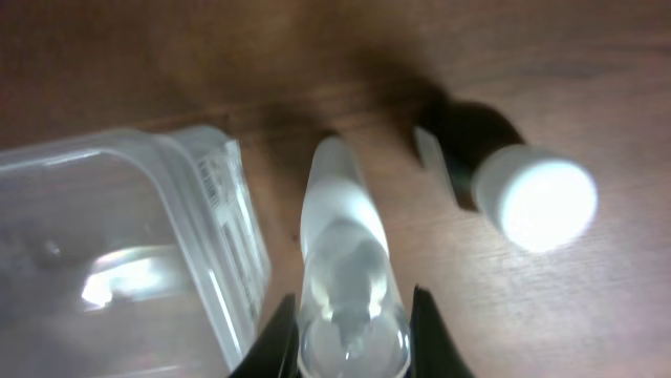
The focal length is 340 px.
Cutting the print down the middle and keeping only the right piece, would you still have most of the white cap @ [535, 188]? yes
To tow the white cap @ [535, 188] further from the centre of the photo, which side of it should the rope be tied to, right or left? right
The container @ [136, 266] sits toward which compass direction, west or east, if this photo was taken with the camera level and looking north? west
